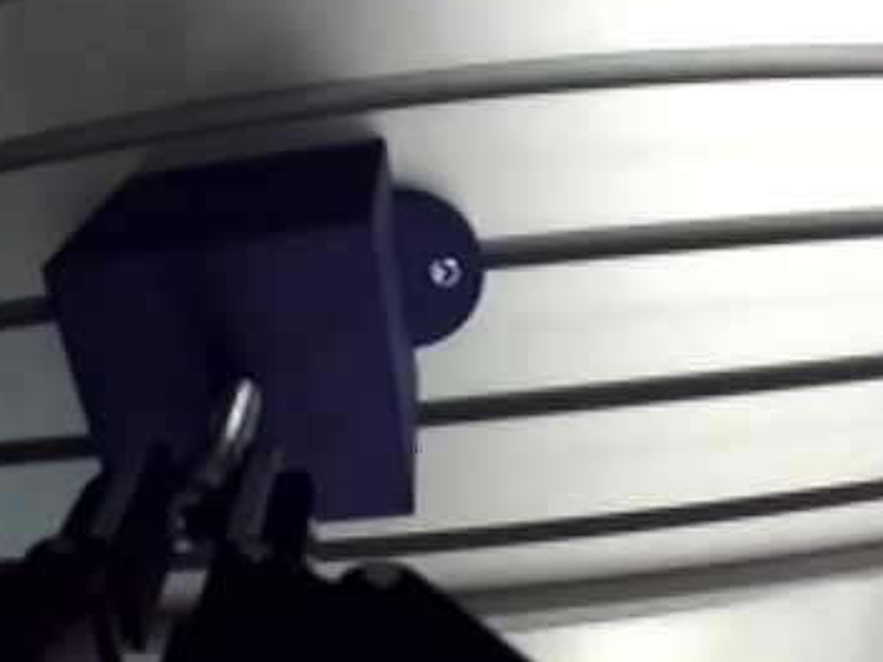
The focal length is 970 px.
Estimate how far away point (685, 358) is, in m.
0.287
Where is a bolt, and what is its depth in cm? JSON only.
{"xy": [444, 268], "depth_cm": 26.2}
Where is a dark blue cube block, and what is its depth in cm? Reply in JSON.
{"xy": [225, 275], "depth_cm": 20.5}
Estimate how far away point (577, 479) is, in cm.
31.0
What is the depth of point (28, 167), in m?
0.266
